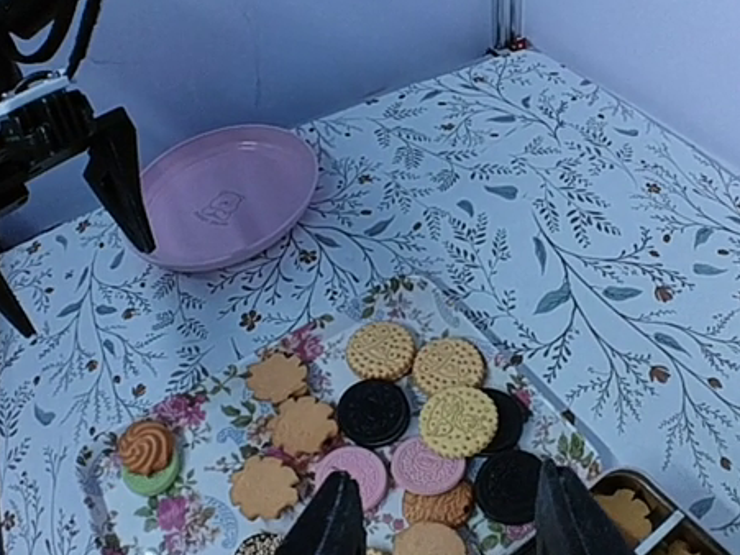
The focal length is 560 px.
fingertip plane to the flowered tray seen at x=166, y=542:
0.099 m.
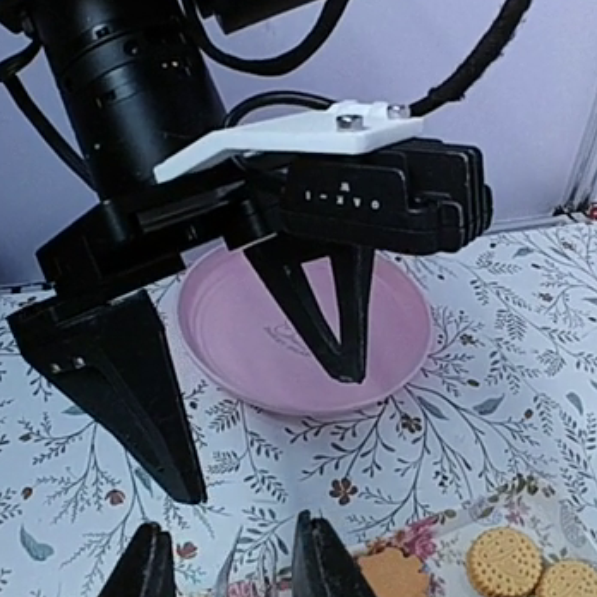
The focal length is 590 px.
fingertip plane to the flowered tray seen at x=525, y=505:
0.155 m.
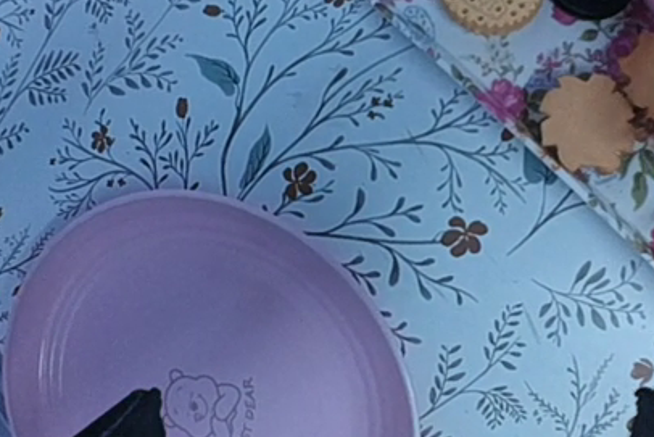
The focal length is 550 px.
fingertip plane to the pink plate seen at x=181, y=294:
0.115 m.
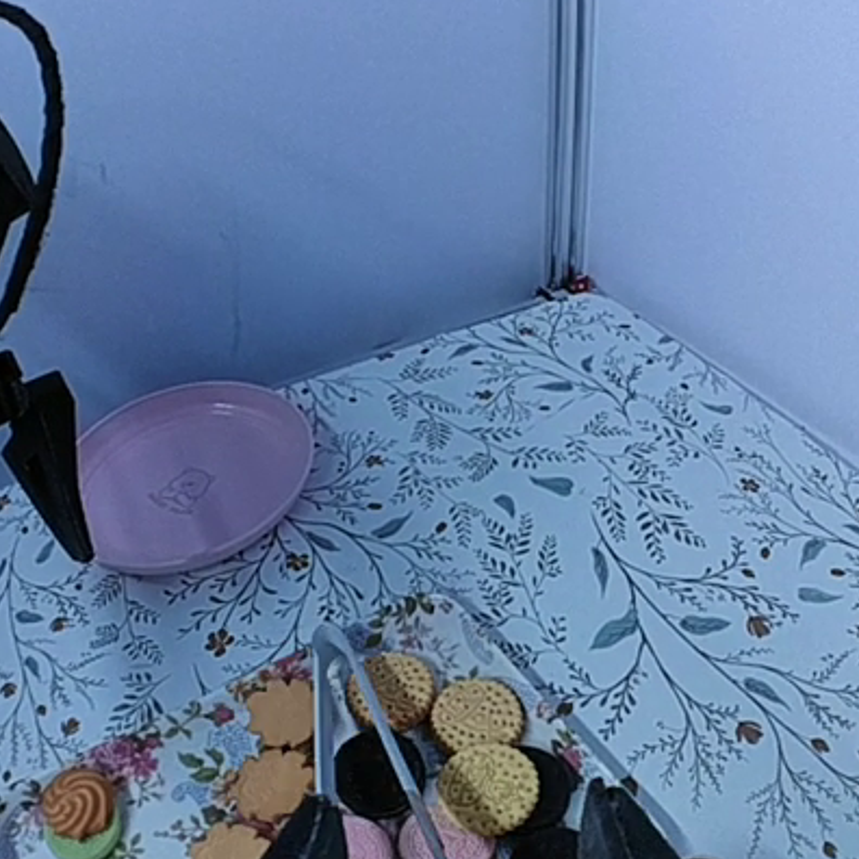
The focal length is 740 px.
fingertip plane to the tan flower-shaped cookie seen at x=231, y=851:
0.127 m.
